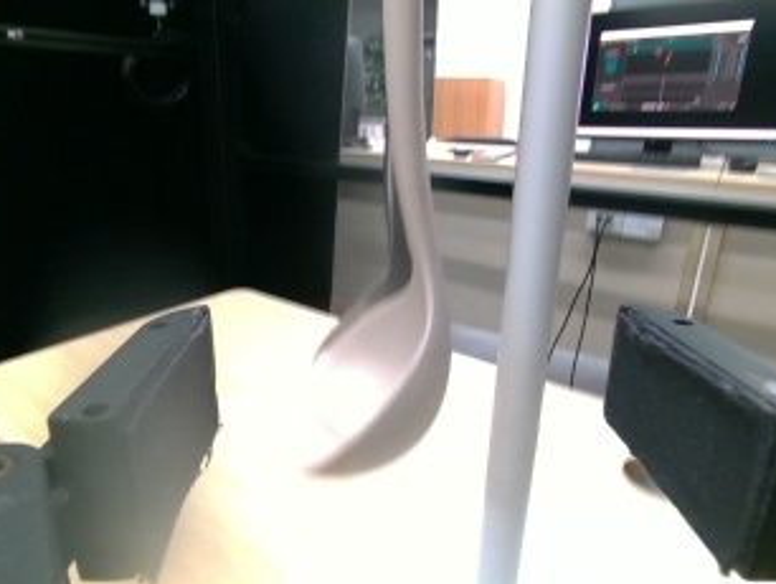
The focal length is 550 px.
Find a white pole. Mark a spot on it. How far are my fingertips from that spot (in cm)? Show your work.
Where the fingertips would meet: pixel (404, 335), depth ≈ 11.2 cm
White pole: pixel (546, 115), depth ≈ 17.7 cm
Ahead = object depth - fingertip depth = 17.7 - 11.2 = 6.5 cm
Right of the fingertips ≈ 5.1 cm
Down from the fingertips ≈ -6.7 cm
Total distance = sqrt(ahead^2 + right^2 + down^2) = sqrt(6.5^2 + 5.1^2 + (-6.7)^2) = 10.6 cm
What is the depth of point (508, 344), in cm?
20.6
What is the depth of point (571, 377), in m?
1.52
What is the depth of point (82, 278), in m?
1.44
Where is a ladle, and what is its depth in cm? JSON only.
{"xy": [384, 359], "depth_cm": 21.4}
